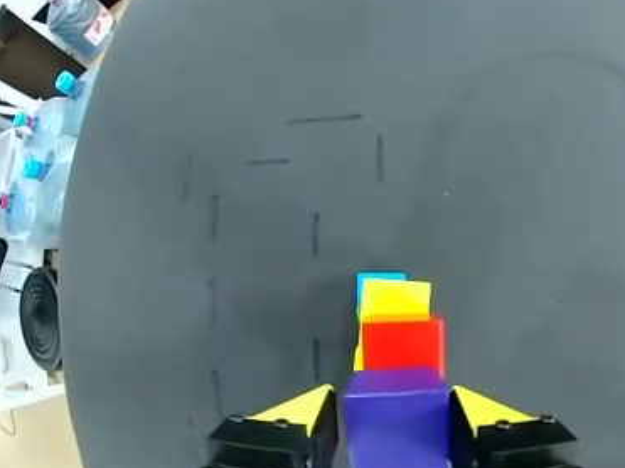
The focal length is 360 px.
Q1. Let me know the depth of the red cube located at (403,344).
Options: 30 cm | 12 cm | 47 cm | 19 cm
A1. 12 cm

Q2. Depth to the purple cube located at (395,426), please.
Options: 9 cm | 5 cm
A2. 9 cm

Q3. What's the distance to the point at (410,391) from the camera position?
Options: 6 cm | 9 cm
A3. 9 cm

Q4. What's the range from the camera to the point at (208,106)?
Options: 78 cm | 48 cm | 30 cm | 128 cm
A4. 30 cm

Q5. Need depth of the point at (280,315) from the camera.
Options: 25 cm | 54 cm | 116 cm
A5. 25 cm

